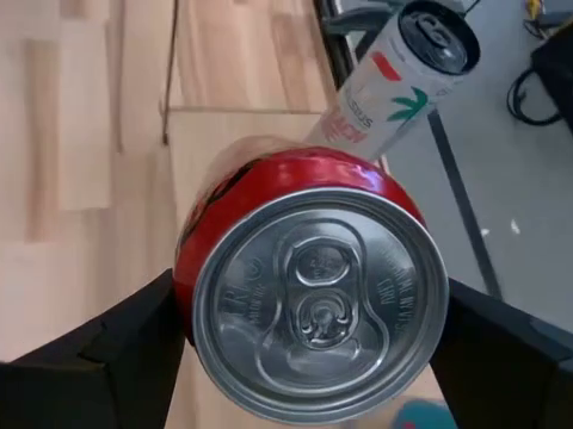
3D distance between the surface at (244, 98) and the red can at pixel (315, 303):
37.2 centimetres
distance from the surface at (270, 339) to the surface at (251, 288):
1.2 centimetres
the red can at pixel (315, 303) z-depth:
8.2 centimetres
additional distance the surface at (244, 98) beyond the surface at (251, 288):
34.0 centimetres
